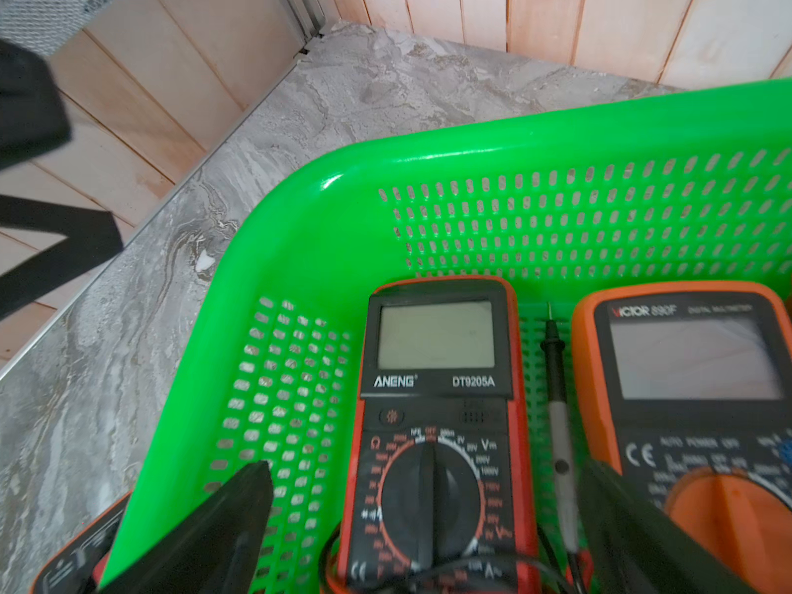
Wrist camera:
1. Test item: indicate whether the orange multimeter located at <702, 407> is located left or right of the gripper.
Pretty sure it's right.
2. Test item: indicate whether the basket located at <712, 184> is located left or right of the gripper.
Pretty sure it's right.
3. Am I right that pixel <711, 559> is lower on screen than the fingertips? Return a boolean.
True.
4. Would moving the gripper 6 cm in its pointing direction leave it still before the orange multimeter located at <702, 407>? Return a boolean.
false
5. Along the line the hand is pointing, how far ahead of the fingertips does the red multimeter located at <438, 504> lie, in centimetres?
Approx. 2.7 cm.
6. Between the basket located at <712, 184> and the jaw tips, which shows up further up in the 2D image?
The basket located at <712, 184> is further up in the 2D image.
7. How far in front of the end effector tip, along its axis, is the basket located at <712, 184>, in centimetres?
7.7 cm in the pointing direction.
